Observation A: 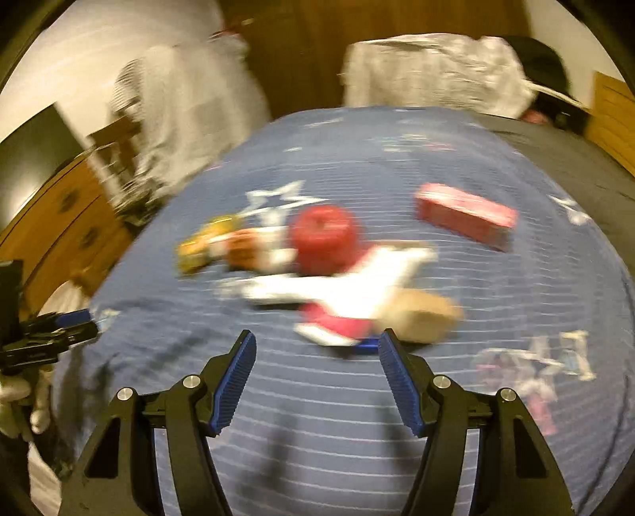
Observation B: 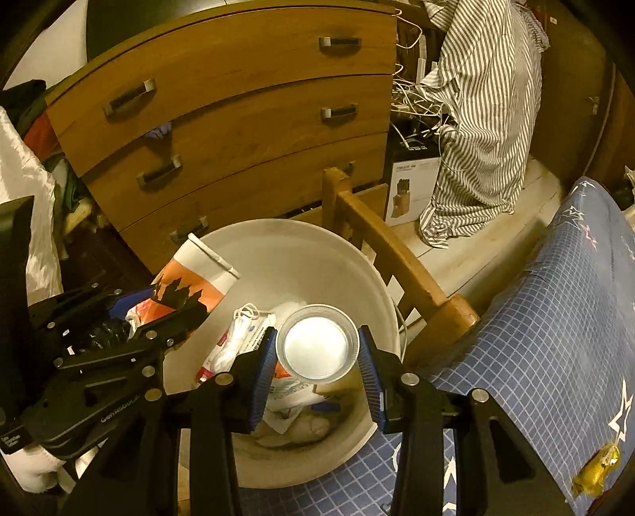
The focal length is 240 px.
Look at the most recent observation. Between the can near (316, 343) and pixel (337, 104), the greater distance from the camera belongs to pixel (337, 104).
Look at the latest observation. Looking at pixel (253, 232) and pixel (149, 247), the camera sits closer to pixel (253, 232).
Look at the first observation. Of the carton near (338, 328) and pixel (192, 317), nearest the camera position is the carton near (338, 328).
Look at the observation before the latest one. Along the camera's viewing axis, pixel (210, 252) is 27.9 cm out.
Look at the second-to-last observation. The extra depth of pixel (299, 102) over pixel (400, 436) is 187.6 cm.
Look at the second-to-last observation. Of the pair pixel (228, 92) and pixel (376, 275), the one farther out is pixel (228, 92).
